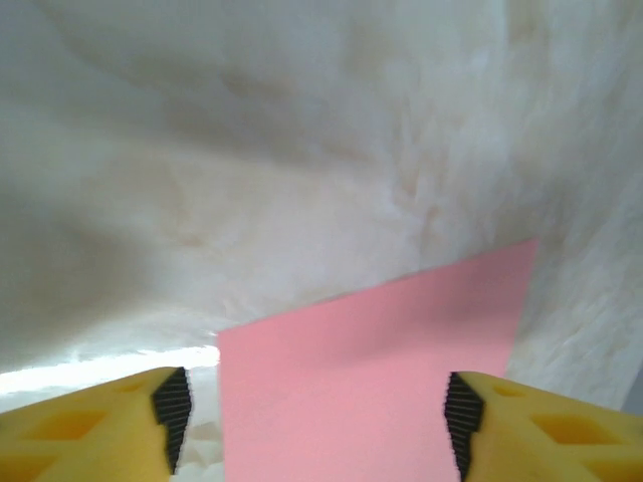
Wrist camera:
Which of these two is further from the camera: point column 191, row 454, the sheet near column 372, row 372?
sheet near column 372, row 372

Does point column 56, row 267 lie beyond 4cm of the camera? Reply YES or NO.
YES.

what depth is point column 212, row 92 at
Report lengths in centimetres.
10.1

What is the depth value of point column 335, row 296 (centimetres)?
15.0

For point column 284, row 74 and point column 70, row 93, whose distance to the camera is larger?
point column 284, row 74

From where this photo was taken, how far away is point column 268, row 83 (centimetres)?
10.9

